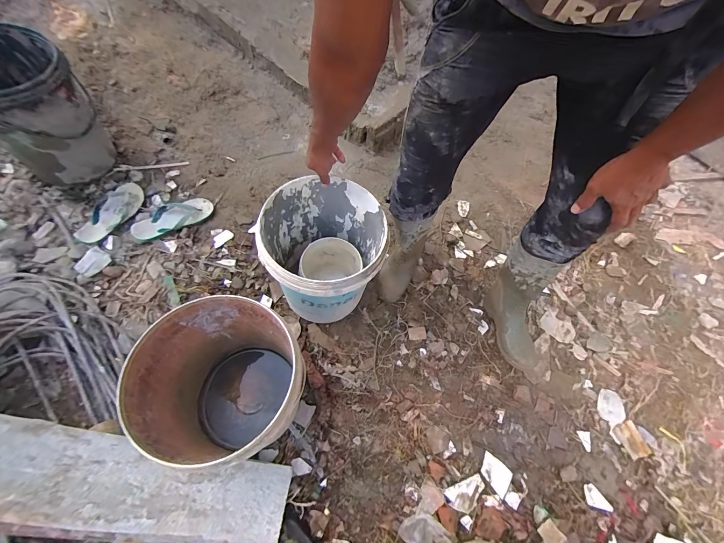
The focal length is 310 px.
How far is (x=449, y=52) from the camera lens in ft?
1.518

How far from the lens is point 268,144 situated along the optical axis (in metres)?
1.297

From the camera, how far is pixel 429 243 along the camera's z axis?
115.1 centimetres

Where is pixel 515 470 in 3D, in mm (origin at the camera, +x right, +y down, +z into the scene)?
(427, 554, 866)

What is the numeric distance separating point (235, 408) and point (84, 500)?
0.327 metres

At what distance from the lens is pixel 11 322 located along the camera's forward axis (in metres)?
0.821

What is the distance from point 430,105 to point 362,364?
71.6cm

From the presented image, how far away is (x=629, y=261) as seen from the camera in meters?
1.161

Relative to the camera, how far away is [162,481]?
0.656 meters

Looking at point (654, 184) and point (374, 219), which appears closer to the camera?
point (654, 184)

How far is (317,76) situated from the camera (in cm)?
44.3

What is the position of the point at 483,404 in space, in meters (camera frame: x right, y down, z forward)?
(0.362, 0.396, 0.928)

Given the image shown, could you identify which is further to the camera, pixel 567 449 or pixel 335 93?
pixel 567 449

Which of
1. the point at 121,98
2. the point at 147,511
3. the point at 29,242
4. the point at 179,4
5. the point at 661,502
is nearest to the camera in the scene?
the point at 147,511

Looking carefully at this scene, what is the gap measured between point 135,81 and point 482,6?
1.678 meters

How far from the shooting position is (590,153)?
51.1cm

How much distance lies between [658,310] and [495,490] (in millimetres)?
840

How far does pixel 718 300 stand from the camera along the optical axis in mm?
1103

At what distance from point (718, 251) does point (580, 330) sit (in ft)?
2.217

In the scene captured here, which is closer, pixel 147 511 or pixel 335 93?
pixel 335 93

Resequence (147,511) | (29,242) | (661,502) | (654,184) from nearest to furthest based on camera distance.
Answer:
(654,184) → (147,511) → (661,502) → (29,242)

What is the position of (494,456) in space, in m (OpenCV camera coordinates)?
(0.373, 0.520, 0.875)

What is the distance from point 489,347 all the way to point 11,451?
3.783 ft
